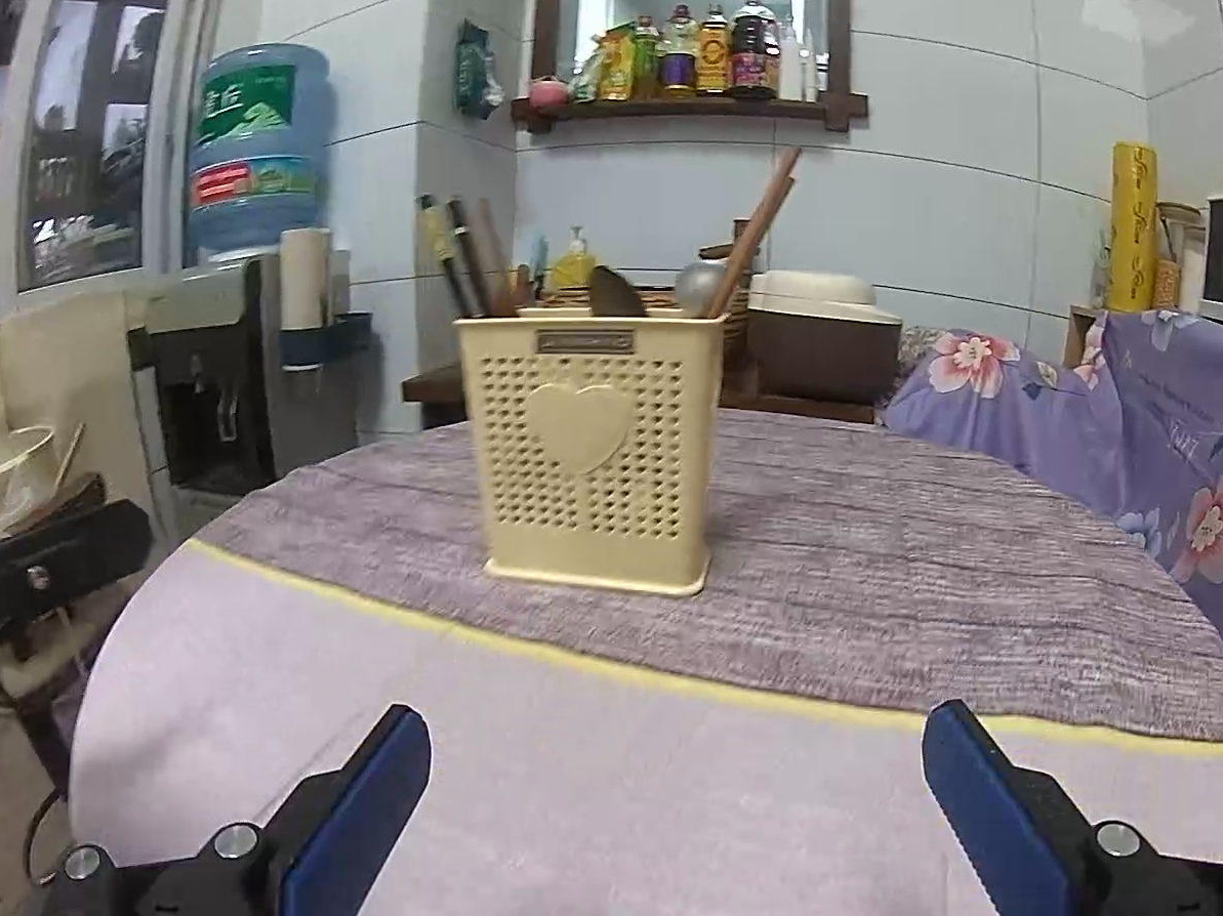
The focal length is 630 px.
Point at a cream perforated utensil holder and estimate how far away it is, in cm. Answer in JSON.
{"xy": [596, 490], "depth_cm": 34.2}
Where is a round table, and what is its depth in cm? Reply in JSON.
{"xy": [676, 854], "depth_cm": 19.6}
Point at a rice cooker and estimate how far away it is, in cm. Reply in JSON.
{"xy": [819, 331], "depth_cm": 83.3}
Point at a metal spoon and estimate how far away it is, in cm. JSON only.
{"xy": [701, 288], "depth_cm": 33.9}
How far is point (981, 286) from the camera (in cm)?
118.2
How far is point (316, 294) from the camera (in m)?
0.842
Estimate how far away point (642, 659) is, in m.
0.303
